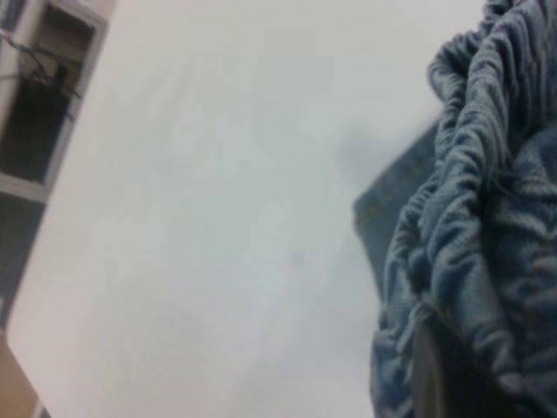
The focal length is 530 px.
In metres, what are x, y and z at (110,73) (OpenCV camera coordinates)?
(-0.196, -0.168, 0.638)

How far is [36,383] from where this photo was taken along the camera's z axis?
590 mm

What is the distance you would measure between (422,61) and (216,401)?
272 millimetres

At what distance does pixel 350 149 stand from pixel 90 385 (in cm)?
34.9

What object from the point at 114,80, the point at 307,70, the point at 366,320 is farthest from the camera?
the point at 114,80

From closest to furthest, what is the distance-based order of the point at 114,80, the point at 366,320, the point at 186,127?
the point at 366,320, the point at 186,127, the point at 114,80

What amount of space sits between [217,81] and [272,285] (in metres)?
0.20

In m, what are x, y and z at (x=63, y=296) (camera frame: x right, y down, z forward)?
(-0.234, 0.092, 0.594)

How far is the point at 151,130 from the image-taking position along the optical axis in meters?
0.54

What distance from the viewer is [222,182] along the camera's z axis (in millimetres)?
440

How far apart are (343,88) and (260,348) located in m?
0.19

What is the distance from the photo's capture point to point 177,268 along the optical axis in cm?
45.7

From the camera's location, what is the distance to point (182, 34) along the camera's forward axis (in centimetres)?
54.0

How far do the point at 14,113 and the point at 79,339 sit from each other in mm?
1055

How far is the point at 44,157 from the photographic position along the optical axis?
149.4 cm

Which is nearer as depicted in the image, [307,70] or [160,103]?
[307,70]

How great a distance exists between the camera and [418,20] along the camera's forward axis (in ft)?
1.10

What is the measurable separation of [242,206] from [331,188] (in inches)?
3.46

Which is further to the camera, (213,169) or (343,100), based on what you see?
(213,169)

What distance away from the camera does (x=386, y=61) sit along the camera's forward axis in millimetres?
346

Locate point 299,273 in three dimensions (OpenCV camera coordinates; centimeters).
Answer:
(1.7, 4.0, 35.8)

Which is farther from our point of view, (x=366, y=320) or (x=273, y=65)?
(x=273, y=65)

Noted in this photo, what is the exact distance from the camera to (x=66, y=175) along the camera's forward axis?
26.08 inches
